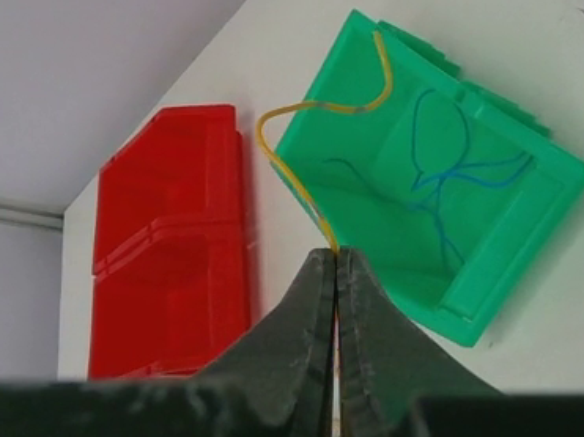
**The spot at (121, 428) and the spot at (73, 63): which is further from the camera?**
The spot at (73, 63)

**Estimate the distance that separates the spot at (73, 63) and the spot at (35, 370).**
Approximately 44.5 centimeters

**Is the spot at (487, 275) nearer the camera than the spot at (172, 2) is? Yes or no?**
Yes

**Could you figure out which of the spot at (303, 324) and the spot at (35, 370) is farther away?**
The spot at (35, 370)

